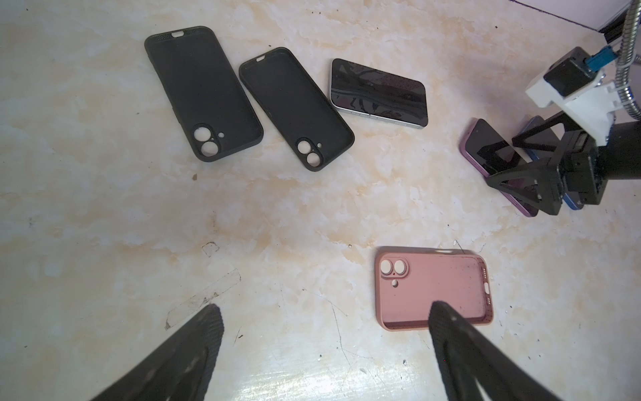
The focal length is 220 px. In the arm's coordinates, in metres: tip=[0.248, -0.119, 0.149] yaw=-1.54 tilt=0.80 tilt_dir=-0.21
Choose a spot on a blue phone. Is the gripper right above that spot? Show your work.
Blue phone: at (546, 138)
Where the gripper would land: (289, 290)
Offset right in the picture ≈ 0.373 m
Offset up in the picture ≈ 0.188 m
Picture right, in the arm's axes = (cos(yaw), sin(yaw)) = (cos(-1.54), sin(-1.54)) = (0.031, -1.000)
Picture up, in the arm's axes = (-sin(yaw), cos(yaw)) = (1.000, 0.031)
Move = offset right · picture right + offset up · picture up = 0.373 · (0.031, -1.000) + 0.188 · (1.000, 0.031) = (0.200, -0.367) m
Goal = tip + move = (0.248, -0.119) + (0.200, -0.367) = (0.448, -0.486) m
Length of the move = √(0.200² + (-0.367)²) = 0.418 m
Lined up (within 0.02 m)? 0.418 ≥ 0.02, so no
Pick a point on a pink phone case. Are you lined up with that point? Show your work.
Pink phone case: at (448, 277)
Where the gripper would land: (289, 290)
Offset right in the picture ≈ 0.191 m
Offset up in the picture ≈ 0.006 m
Picture right, in the arm's axes = (cos(yaw), sin(yaw)) = (cos(-1.54), sin(-1.54)) = (0.031, -1.000)
Picture up, in the arm's axes = (-sin(yaw), cos(yaw)) = (1.000, 0.031)
Move = offset right · picture right + offset up · picture up = 0.191 · (0.031, -1.000) + 0.006 · (1.000, 0.031) = (0.012, -0.191) m
Goal = tip + move = (0.248, -0.119) + (0.012, -0.191) = (0.260, -0.310) m
Length of the move = √(0.012² + (-0.191)²) = 0.191 m
Lined up (within 0.02 m)? 0.191 ≥ 0.02, so no
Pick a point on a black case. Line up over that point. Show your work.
Black case: at (203, 89)
Where the gripper would land: (289, 290)
Offset right in the picture ≈ -0.102 m
Offset up in the picture ≈ 0.196 m
Picture right, in the arm's axes = (cos(yaw), sin(yaw)) = (cos(-1.54), sin(-1.54)) = (0.031, -1.000)
Picture up, in the arm's axes = (-sin(yaw), cos(yaw)) = (1.000, 0.031)
Move = offset right · picture right + offset up · picture up = -0.102 · (0.031, -1.000) + 0.196 · (1.000, 0.031) = (0.193, 0.108) m
Goal = tip + move = (0.248, -0.119) + (0.193, 0.108) = (0.441, -0.011) m
Length of the move = √(0.193² + 0.108²) = 0.221 m
Lined up before moving (within 0.02 m)? 0.221 ≥ 0.02, so no
